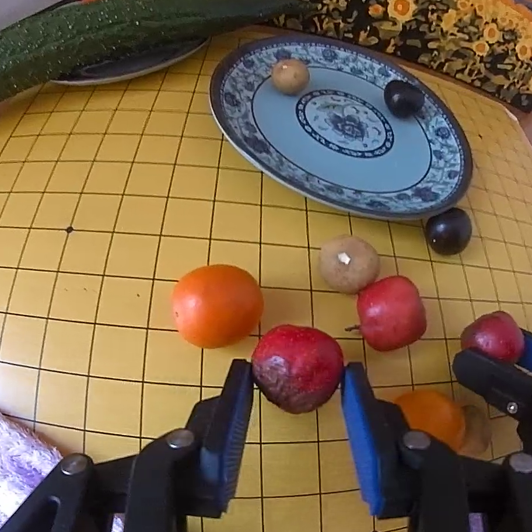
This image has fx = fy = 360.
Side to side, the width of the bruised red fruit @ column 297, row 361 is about 0.029 metres.
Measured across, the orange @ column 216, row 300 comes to 0.033 metres.
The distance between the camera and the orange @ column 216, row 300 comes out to 0.121 metres.
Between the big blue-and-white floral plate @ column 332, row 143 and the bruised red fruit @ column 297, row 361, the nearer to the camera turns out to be the bruised red fruit.
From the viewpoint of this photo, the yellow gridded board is 0.155 metres away.
